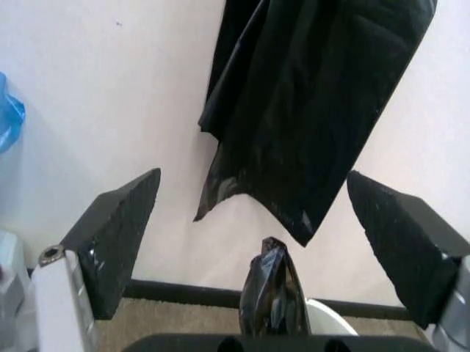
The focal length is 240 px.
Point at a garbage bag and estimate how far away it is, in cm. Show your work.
Position in the image: (302, 88)
Endpoints: (209, 85), (374, 123)
Size in pixels = √((374 − 209)² + (123 − 85)²) = 169 px
True size ≈ 28.5 cm
Depth = focal length × true size / size in pixels = 240 × 28.5 / 169 = 40.5 cm
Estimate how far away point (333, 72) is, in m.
0.40
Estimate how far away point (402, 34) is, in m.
0.36
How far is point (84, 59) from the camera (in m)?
0.38
